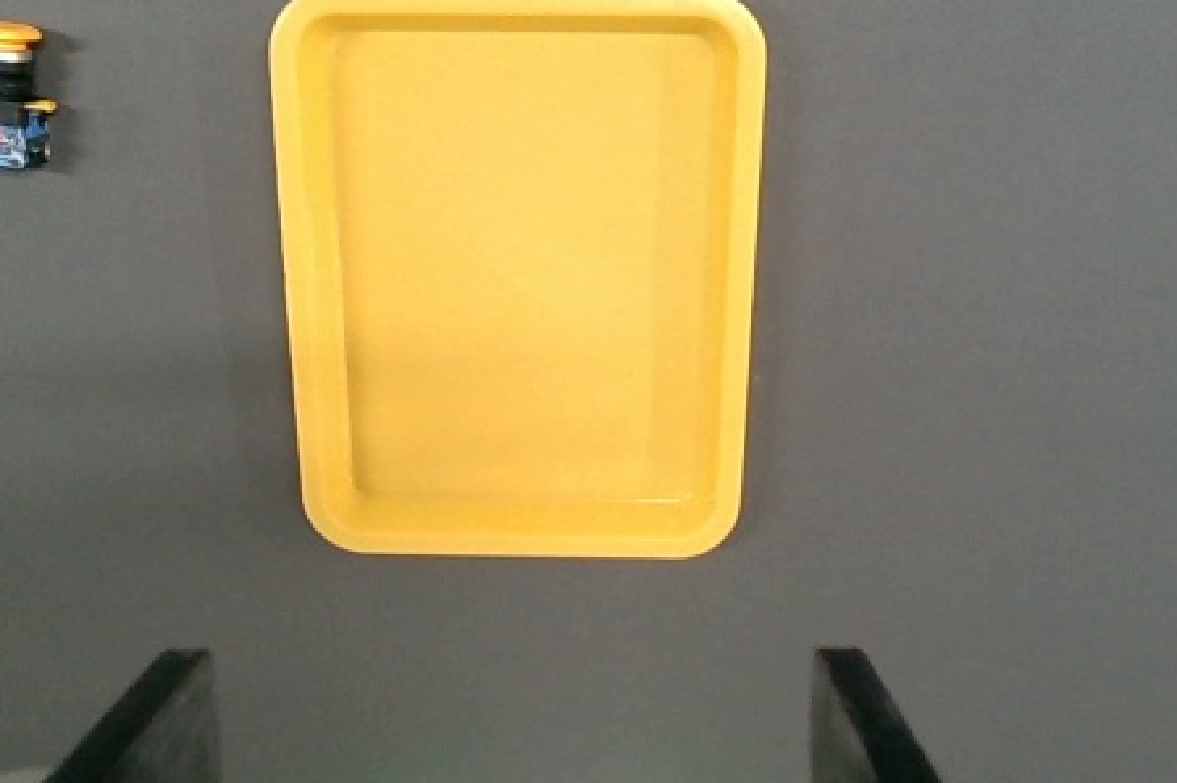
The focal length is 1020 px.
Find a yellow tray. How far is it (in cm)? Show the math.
Pixel: (516, 166)
Edge pixels: (285, 271), (752, 271)
Size in pixels = 752 − 285 = 467 px
Real size ≈ 26.6 cm
Depth = focal length × real size ÷ size in pixels = 1020 × 26.6 ÷ 467 = 58.1 cm
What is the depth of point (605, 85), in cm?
57.1
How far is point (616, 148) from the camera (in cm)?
58.1
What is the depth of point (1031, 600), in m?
0.657
